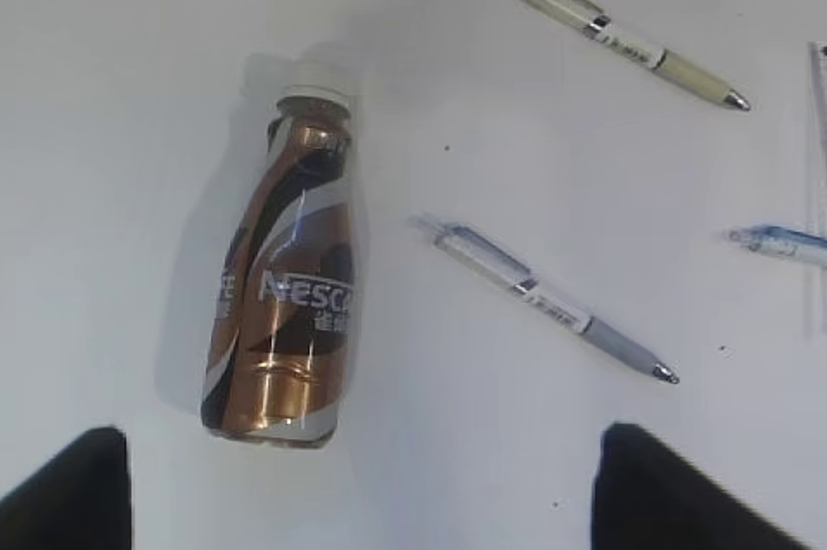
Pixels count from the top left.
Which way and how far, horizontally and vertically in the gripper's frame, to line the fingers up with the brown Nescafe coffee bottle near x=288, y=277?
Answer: Left by 2.8 centimeters and down by 5.5 centimeters
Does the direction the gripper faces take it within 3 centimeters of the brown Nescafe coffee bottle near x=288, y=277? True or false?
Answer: False
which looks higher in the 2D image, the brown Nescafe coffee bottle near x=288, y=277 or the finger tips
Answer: The brown Nescafe coffee bottle near x=288, y=277
